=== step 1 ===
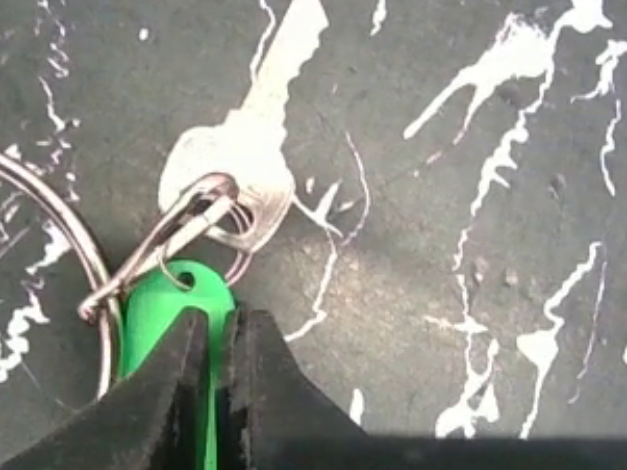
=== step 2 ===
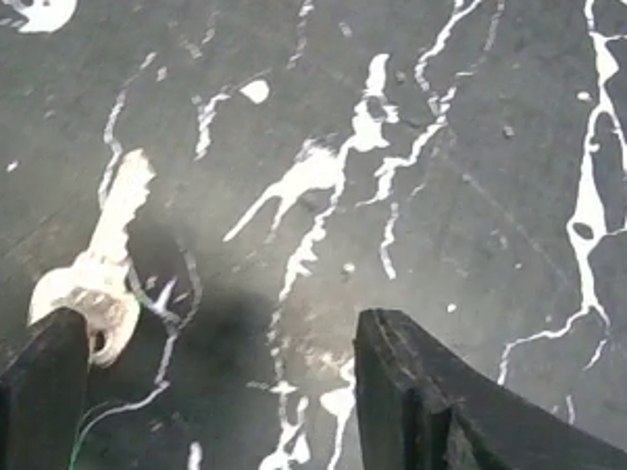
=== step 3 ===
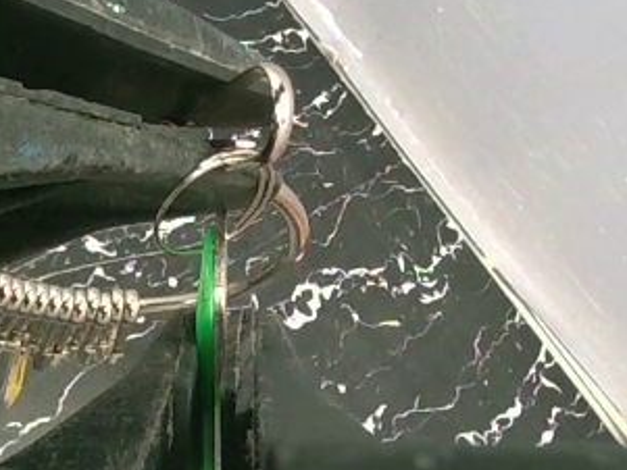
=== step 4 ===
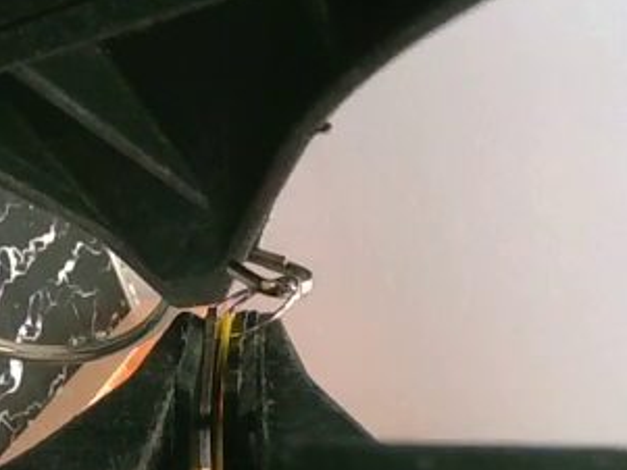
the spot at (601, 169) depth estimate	67.5 cm
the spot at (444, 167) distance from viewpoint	70.0 cm
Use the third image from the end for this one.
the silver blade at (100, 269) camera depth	19.8 cm
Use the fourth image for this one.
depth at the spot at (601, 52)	64.3 cm
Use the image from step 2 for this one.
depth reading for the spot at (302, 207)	21.1 cm
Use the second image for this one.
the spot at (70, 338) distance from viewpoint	12.8 cm
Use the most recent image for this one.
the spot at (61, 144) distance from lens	13.2 cm
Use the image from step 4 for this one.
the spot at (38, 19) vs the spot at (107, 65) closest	the spot at (38, 19)
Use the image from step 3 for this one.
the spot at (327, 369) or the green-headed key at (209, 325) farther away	the spot at (327, 369)
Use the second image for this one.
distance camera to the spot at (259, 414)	20.5 cm
